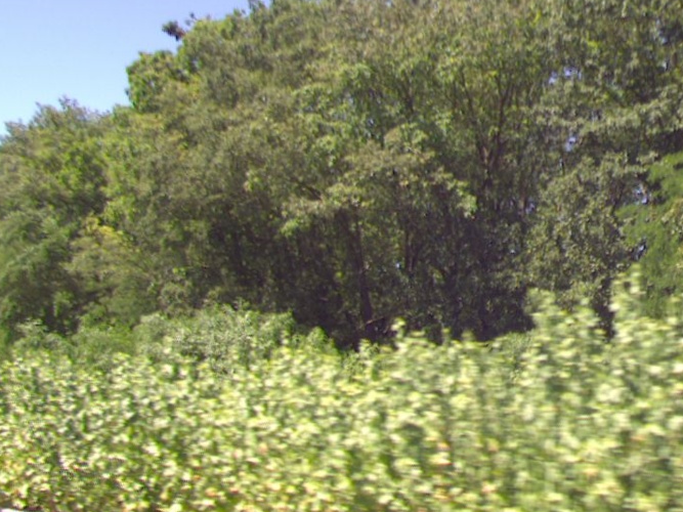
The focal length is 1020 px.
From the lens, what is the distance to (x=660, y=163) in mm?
39038

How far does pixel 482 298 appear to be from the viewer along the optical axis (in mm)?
56570

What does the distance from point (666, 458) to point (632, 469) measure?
1.55 ft

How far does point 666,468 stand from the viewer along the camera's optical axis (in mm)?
3121

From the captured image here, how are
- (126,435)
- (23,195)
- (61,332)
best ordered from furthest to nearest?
(23,195)
(61,332)
(126,435)

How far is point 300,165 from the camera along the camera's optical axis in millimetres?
47978

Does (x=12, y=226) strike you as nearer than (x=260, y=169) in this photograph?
No

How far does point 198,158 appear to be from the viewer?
2154 inches

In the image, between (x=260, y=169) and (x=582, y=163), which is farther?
(x=260, y=169)

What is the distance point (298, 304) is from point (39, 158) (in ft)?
111

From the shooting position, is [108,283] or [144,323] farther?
[108,283]

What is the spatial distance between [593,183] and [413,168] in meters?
8.47

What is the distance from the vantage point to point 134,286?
68.6 metres

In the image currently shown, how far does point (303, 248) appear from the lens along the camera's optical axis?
5708 centimetres

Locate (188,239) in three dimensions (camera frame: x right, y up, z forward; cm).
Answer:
(-932, 91, 6811)

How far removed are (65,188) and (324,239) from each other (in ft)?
81.1

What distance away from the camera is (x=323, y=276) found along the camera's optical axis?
57.0 m

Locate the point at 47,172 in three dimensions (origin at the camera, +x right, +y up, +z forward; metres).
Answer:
(-21.96, 5.97, 85.22)

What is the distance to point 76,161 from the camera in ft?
277

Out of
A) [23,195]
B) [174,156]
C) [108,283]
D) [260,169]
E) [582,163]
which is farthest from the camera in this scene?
[23,195]

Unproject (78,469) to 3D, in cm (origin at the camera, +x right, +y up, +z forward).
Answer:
(-237, -193, 990)

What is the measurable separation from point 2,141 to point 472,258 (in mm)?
50206

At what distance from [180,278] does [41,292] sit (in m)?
13.8
